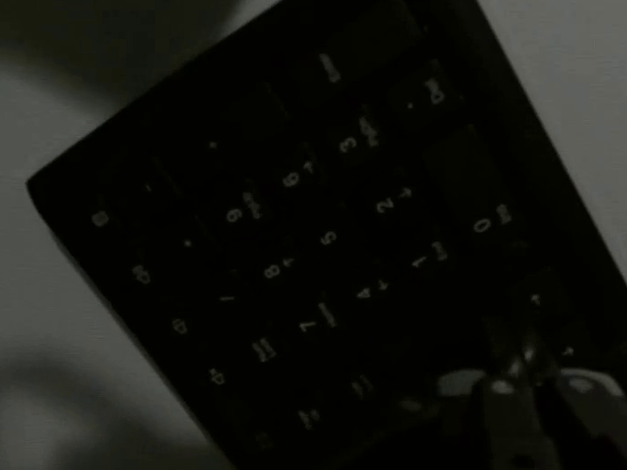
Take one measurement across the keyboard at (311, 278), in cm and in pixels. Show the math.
Real span ≈ 13.4 cm
Edges: (153, 362), (554, 150)
Apparent span = √((554 - 153)² + (362 - 150)²) = 454 px
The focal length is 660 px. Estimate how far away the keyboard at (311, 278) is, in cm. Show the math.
Distance from the camera = focal length · real span / apparent span = 660 · 13.4 / 454 = 19.5 cm
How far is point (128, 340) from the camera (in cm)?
23.9
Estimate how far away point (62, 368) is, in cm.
24.8
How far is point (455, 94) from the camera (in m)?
0.17
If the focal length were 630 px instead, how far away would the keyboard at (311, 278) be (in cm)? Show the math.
Distance from the camera = focal length · real span / apparent span = 630 · 13.4 / 454 = 18.6 cm
